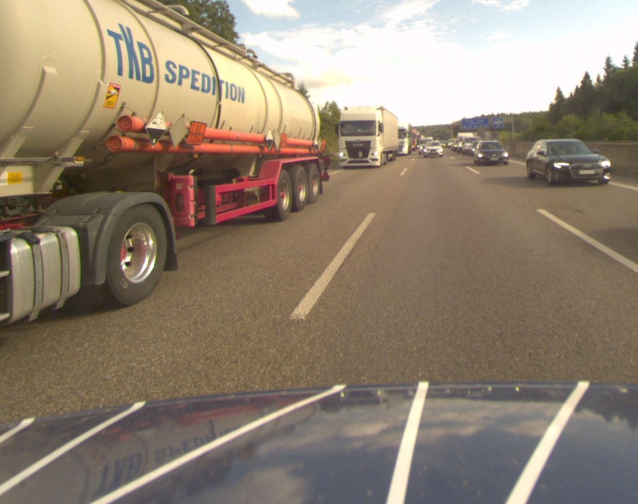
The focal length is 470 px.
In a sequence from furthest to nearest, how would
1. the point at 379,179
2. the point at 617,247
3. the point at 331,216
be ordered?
the point at 379,179, the point at 331,216, the point at 617,247

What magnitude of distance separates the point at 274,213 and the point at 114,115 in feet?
15.1

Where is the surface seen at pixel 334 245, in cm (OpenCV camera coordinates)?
(32, -12, 805)

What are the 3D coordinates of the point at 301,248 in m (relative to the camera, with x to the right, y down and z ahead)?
(-0.20, -0.08, 8.03)

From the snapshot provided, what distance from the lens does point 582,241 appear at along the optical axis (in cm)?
690

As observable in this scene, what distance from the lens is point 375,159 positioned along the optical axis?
91.6ft

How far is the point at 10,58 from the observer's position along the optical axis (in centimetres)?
398

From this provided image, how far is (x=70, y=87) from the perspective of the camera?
4539mm

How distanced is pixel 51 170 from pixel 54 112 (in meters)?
0.69

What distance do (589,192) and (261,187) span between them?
30.0 feet

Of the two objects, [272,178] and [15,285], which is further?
[272,178]

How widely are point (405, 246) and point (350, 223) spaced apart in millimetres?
2487

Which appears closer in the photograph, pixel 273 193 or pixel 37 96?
pixel 37 96

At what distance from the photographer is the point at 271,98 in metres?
9.77

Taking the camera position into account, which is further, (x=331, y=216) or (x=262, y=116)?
(x=331, y=216)

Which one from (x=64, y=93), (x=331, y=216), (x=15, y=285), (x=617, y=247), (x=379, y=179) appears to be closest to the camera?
(x=15, y=285)

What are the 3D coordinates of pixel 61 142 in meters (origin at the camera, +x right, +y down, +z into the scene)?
(-2.25, -1.03, 4.77)

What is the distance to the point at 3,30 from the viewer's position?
3915 mm

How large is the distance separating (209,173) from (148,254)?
13.8 feet

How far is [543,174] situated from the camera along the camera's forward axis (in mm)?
14266

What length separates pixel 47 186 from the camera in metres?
5.06

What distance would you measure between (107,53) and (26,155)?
1248 mm

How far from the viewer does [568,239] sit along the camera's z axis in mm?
7150
